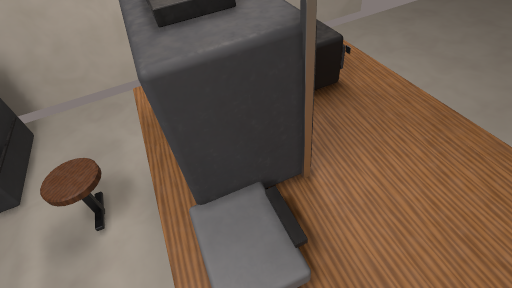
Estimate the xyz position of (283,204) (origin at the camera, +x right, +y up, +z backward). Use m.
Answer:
(0.106, -0.234, -1.112)

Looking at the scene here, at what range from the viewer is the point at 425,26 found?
381.4 cm

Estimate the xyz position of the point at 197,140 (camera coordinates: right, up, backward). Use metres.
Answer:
(-0.194, 0.012, -0.954)

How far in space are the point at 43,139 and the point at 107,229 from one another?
156.1 cm

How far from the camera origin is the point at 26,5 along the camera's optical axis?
2.774 metres

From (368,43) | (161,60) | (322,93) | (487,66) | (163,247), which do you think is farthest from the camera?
(368,43)

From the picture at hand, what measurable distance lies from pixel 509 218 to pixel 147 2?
158.0 cm

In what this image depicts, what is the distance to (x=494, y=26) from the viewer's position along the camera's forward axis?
362.2 centimetres

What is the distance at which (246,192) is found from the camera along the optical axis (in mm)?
1206

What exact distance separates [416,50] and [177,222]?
3.465 metres

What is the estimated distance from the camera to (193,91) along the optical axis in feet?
2.728

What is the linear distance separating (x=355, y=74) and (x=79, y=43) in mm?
2960

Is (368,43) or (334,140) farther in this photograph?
(368,43)

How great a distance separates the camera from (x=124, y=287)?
1859 mm

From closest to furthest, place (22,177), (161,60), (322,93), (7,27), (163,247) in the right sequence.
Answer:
1. (161,60)
2. (322,93)
3. (163,247)
4. (22,177)
5. (7,27)

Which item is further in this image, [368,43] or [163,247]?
[368,43]

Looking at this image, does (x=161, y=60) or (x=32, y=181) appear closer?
(x=161, y=60)

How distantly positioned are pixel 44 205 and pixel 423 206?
275.6cm

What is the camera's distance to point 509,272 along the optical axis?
0.971 meters

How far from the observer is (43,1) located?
2.806 metres

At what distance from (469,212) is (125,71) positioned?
142.86 inches

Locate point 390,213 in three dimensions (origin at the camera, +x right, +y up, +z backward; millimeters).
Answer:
(546, -282, -1166)

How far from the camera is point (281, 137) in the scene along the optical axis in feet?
3.653
